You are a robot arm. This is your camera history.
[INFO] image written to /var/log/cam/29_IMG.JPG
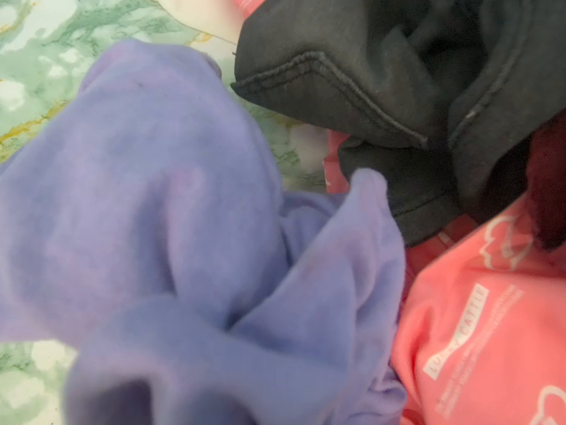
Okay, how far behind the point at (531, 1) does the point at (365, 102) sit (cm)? About 5 cm
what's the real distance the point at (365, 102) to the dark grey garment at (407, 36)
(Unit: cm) About 4 cm
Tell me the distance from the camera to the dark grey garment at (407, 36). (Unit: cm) About 16 cm
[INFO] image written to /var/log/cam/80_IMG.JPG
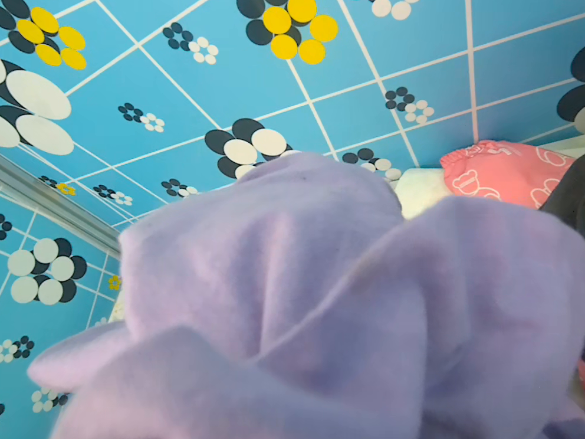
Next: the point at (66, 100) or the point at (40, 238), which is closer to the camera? The point at (66, 100)
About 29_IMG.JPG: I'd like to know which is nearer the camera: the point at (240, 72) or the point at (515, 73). The point at (515, 73)
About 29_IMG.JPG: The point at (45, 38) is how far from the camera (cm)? About 26 cm
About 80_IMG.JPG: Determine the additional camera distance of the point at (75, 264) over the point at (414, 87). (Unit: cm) About 37 cm
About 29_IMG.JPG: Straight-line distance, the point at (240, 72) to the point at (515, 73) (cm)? About 14 cm
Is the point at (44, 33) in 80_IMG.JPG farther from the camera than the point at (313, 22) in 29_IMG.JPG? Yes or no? Yes
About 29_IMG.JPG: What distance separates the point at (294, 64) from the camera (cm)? About 16 cm
